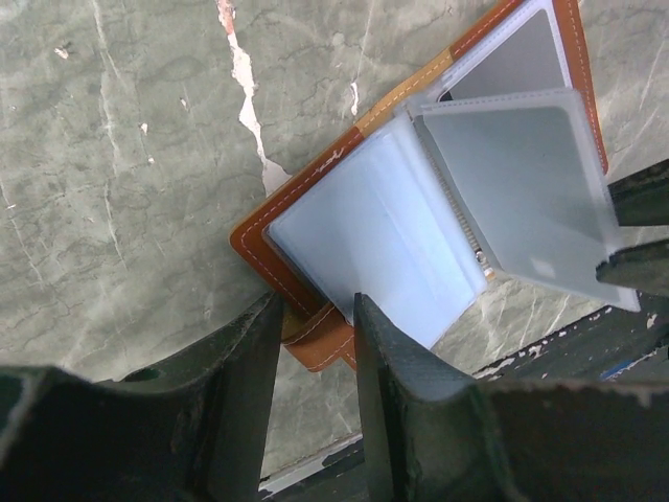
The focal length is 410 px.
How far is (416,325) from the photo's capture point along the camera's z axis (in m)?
0.171

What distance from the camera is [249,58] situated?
0.401 ft

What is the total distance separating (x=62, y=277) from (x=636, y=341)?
342 millimetres

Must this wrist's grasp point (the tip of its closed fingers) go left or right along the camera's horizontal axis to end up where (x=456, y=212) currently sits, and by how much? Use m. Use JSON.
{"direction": "right", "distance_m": 0.048}

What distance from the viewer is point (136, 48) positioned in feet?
0.361

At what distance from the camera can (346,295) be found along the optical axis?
15.0 cm

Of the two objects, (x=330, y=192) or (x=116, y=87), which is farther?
(x=330, y=192)

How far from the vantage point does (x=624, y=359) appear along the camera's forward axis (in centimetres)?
28.7

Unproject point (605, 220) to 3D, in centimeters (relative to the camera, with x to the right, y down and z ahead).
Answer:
(7.9, -1.0, 11.8)

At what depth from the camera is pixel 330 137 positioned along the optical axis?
142 mm

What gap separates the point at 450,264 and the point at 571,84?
8.8cm

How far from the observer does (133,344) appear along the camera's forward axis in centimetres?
14.1

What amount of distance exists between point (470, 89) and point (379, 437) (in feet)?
0.396

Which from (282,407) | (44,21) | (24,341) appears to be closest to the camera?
(44,21)

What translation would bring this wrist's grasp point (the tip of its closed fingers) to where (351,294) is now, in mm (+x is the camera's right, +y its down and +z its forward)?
(5, -4, 2)

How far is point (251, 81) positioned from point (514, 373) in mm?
215

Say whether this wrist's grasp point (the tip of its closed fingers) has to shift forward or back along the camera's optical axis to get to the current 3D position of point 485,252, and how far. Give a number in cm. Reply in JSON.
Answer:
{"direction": "forward", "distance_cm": 2.8}

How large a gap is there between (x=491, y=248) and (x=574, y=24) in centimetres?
9.3

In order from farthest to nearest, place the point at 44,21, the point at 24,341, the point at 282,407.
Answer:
the point at 282,407 > the point at 24,341 > the point at 44,21

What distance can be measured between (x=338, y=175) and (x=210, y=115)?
1.71 inches

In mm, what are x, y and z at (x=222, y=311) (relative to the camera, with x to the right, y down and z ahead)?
(-41, 21, 150)

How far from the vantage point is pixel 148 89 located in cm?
11.5

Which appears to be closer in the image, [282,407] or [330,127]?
[330,127]

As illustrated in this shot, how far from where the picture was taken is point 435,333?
17.8 cm

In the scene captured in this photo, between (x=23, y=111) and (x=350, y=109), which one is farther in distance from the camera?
(x=350, y=109)

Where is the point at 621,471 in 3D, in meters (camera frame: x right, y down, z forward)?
(0.021, 0.016, 0.030)

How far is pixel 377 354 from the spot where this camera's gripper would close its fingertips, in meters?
0.060
